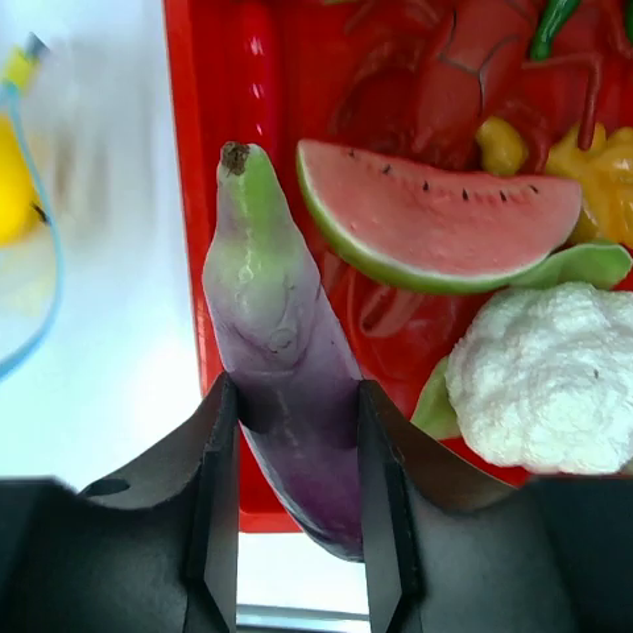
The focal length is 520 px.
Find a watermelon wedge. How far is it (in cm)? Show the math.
Pixel: (427, 230)
Opposite edges: (309, 207), (558, 245)
Size in pixels = sqrt((558 - 309)^2 + (245 - 207)^2) = 252 px
Physical size: about 12.4 cm
Distance = focal length * physical size / size in pixels = 520 * 12.4 / 252 = 25.6 cm
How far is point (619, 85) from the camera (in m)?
0.290
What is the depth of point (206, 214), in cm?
25.6
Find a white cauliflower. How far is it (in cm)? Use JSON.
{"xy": [562, 383], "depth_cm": 24.4}
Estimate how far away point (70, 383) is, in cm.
36.3
